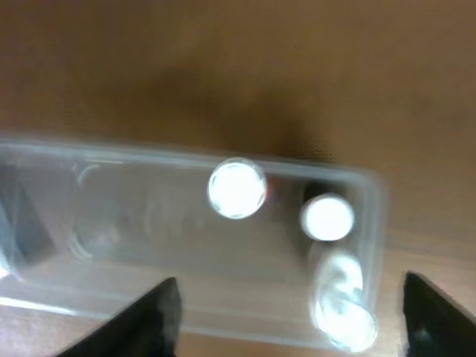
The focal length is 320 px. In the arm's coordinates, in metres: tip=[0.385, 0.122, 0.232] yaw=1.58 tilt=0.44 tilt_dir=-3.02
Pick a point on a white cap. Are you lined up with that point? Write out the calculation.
White cap: at (326, 218)
Spot straight below the gripper: (292, 213)
Offset right in the image ≈ 0.025 m
Offset up in the image ≈ 0.008 m
Image right, in the arm's axes = (cos(yaw), sin(yaw)) = (cos(1.58), sin(1.58)) = (-0.009, 1.000)
Image up, in the arm's axes = (-sin(yaw), cos(yaw)) = (-1.000, -0.009)
Move = offset right × image right + offset up × image up = 0.025 × (-0.009, 1.000) + 0.008 × (-1.000, -0.009) = (-0.008, 0.025) m
New position = tip + move = (0.385, 0.122) + (-0.008, 0.025) = (0.377, 0.147) m
Length of the move = √((-0.008)² + 0.025²) = 0.026 m
Lined up (within 0.02 m)? 0.026 ≥ 0.02, so no
